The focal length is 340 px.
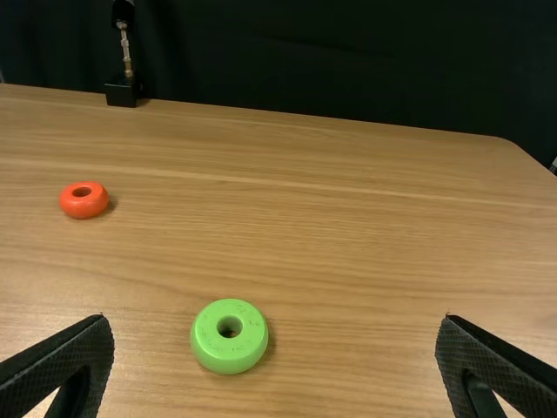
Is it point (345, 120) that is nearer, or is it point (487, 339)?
point (487, 339)

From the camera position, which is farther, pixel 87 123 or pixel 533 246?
pixel 87 123

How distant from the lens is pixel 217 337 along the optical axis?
0.728 feet

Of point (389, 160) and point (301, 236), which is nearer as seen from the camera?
point (301, 236)

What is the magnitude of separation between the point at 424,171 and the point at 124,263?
0.412 meters

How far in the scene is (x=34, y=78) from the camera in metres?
0.594

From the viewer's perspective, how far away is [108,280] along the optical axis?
27.3 centimetres

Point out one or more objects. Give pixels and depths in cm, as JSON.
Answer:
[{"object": "black block", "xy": [123, 92], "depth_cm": 53.6}, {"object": "dark backdrop", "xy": [348, 65], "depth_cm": 58.7}, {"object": "metal post", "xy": [127, 54], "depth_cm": 54.4}]

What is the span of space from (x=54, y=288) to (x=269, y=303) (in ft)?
0.554

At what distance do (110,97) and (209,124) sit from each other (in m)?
0.169

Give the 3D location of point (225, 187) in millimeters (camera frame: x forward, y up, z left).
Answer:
(397, 27, 55)

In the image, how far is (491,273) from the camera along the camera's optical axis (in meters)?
0.330

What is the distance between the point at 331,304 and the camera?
0.279 m

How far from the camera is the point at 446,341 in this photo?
0.292 ft

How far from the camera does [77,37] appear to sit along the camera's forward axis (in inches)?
21.77

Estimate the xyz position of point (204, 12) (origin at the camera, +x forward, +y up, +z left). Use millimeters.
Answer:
(550, 325, 113)

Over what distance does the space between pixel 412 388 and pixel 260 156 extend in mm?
327

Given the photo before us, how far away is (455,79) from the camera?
0.592 metres
